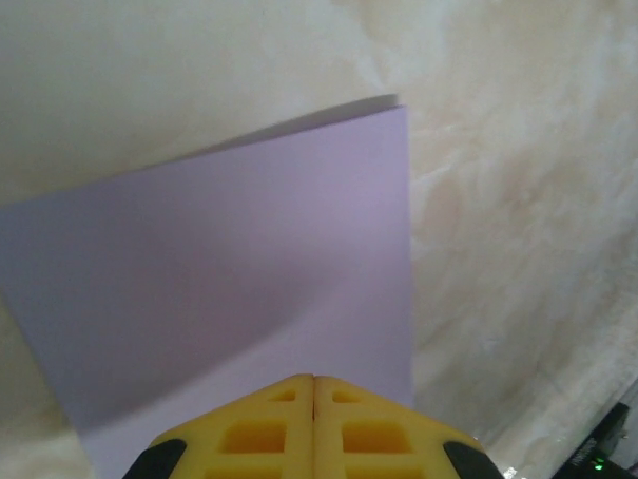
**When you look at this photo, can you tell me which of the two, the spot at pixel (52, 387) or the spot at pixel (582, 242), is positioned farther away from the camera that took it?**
spot at pixel (582, 242)

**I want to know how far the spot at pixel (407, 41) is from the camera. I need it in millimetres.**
107

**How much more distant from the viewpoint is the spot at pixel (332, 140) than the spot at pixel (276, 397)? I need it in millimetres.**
22

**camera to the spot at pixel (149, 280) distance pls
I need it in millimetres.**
84

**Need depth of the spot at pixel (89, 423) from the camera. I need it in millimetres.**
85

